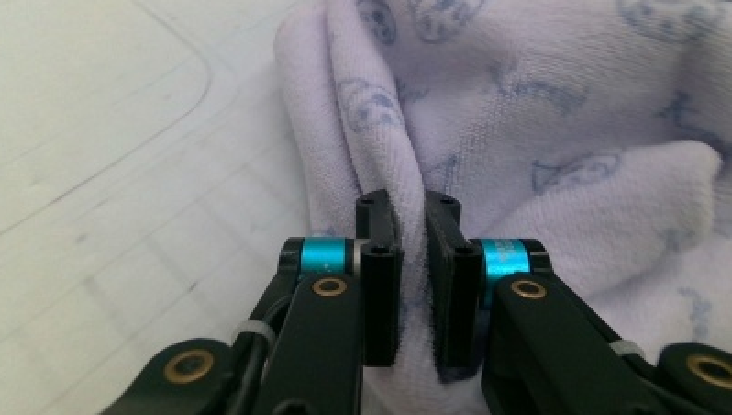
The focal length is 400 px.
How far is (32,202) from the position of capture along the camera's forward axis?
0.424 ft

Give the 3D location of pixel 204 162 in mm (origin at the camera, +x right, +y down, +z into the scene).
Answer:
(-58, -16, 142)

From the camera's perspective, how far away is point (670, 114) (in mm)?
100

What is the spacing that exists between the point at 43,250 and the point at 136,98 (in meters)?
0.066

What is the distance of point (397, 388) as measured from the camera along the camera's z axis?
8.2cm

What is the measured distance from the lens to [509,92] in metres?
0.103

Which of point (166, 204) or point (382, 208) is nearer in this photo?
point (382, 208)

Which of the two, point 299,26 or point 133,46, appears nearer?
point 299,26

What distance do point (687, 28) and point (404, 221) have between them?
0.266 ft

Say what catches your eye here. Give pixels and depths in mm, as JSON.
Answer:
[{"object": "cloth", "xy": [543, 123], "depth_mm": 102}]

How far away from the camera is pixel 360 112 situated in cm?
10.4

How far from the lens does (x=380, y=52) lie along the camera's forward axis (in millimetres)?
126

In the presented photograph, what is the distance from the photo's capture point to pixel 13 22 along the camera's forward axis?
172 millimetres

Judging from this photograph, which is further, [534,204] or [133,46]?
[133,46]

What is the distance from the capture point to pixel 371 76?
0.363ft

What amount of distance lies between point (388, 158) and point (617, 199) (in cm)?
5.4

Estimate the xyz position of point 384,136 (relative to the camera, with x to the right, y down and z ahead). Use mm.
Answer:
(5, -18, 100)
